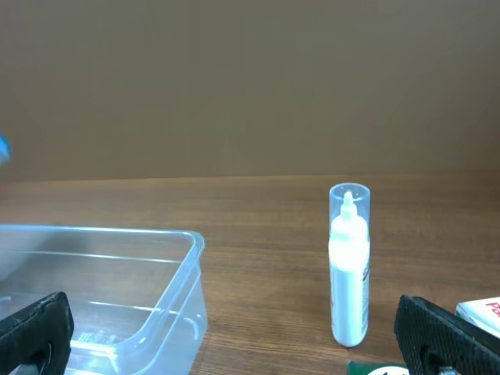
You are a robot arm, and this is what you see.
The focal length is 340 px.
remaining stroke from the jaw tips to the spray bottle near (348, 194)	15 centimeters
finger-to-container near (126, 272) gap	28 centimeters
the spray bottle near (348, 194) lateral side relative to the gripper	Right
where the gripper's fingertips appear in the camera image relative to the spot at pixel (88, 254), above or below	Below
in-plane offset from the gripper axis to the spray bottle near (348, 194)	8 centimeters right, 4 centimeters down
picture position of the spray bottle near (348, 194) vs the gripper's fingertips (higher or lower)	Higher
